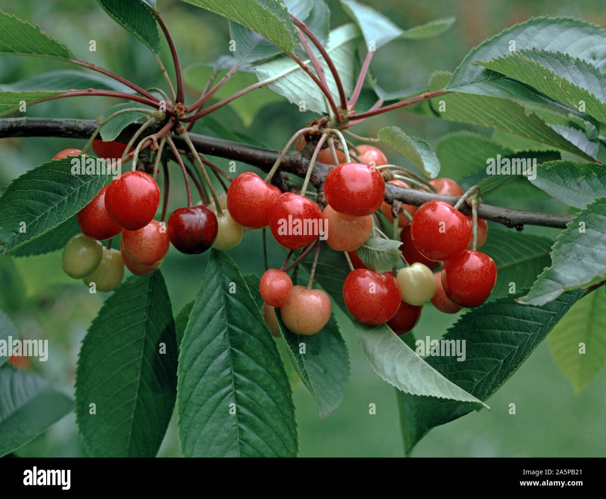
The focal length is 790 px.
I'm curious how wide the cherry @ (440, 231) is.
2.1 centimetres.

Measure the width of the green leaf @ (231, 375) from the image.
3.9 centimetres.

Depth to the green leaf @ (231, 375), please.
29.0 centimetres.

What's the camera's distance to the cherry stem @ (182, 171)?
28.8 centimetres.

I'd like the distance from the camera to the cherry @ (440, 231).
27.6 centimetres.

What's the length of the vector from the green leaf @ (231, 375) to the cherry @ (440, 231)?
9.2 centimetres.

